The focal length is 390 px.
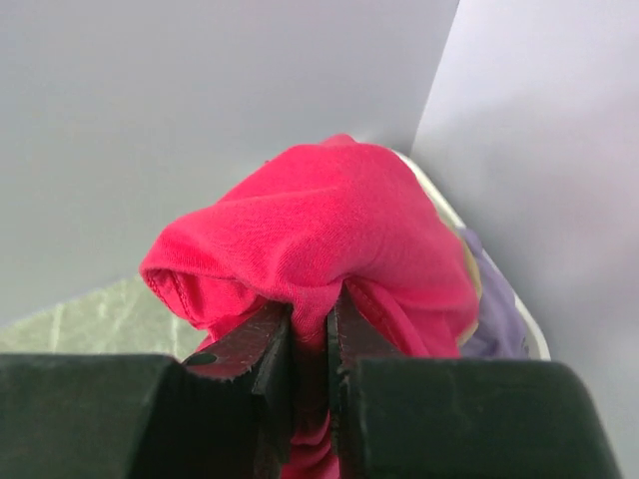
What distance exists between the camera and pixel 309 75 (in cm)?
37.4

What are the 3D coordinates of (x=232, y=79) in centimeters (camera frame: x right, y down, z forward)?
(-8.3, -13.8, 34.1)

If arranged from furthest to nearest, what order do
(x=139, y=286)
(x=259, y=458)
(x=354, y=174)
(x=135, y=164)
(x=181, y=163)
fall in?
1. (x=139, y=286)
2. (x=181, y=163)
3. (x=135, y=164)
4. (x=354, y=174)
5. (x=259, y=458)

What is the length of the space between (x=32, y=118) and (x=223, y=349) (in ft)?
1.03

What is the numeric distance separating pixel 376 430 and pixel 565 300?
43.0 centimetres

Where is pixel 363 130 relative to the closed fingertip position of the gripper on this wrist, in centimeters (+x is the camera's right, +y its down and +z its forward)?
(5.0, -15.1, 33.5)

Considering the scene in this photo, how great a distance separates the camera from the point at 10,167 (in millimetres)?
318

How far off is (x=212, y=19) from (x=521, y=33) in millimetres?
246

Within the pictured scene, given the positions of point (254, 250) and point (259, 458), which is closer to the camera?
point (259, 458)

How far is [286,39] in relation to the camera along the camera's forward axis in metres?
0.33

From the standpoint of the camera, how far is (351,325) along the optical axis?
3.75 inches

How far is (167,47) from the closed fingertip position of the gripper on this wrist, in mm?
244

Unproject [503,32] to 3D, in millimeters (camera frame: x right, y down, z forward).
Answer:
(151, -176, 333)

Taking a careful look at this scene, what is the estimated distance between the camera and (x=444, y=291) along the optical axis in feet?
0.51

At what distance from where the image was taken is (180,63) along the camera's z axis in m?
0.31

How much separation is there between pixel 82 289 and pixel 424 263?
50.0cm

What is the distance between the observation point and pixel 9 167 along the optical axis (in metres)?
0.32

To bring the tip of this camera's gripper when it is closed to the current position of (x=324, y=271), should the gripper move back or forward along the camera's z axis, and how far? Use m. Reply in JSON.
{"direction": "back", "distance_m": 0.044}

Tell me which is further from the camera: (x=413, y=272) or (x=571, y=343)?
(x=571, y=343)

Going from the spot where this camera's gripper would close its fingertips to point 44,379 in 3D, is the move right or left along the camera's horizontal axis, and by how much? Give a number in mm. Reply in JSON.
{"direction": "left", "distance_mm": 18}

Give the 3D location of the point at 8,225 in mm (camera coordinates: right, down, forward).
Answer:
(-302, -12, 368)

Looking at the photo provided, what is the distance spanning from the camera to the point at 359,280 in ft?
0.42

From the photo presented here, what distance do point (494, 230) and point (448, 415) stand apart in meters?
0.46

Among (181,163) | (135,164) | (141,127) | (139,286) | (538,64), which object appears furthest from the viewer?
(139,286)

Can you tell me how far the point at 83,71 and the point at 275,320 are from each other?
0.28 m

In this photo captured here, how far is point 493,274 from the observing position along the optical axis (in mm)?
410

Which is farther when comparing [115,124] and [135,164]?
[135,164]
